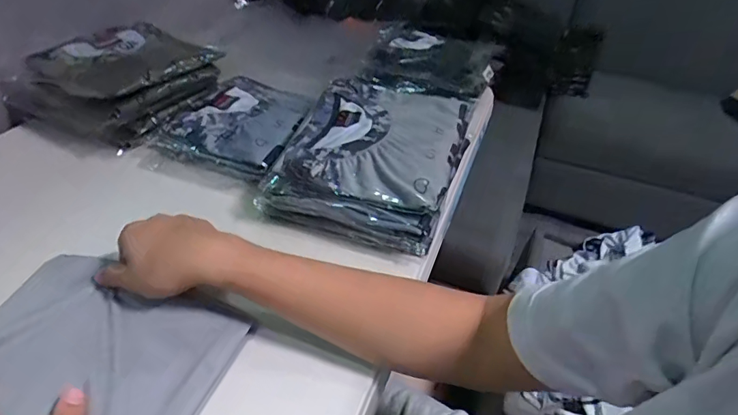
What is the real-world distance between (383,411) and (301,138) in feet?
1.134

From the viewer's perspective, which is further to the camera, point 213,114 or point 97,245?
point 213,114

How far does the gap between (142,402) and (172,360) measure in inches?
1.54

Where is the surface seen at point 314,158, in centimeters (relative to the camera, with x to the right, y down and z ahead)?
(-6.2, -5.5, 53.0)

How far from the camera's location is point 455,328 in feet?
1.262

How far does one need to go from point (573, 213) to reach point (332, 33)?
1.124 meters

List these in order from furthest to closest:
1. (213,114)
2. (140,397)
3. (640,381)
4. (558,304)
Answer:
(213,114) → (140,397) → (558,304) → (640,381)

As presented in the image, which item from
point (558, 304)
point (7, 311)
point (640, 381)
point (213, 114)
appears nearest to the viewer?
point (640, 381)

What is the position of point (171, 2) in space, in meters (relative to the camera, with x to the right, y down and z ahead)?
(-0.426, -0.443, 1.014)

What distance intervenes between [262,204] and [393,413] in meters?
0.298

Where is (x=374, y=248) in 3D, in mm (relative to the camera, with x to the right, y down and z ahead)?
(6, 46, 525)

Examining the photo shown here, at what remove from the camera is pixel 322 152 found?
0.539 meters

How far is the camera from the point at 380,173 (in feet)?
1.682

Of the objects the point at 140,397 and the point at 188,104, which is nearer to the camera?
the point at 140,397

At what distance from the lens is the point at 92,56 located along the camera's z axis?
64.5 centimetres

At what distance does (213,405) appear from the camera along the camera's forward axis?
0.378 meters

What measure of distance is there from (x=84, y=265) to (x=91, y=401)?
0.156 m

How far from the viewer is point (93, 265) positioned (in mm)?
465

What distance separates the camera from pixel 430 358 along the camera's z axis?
38.9cm

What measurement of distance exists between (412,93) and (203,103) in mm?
306

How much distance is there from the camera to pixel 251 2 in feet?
3.298

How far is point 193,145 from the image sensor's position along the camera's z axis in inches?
24.31

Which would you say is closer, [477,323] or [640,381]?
[640,381]
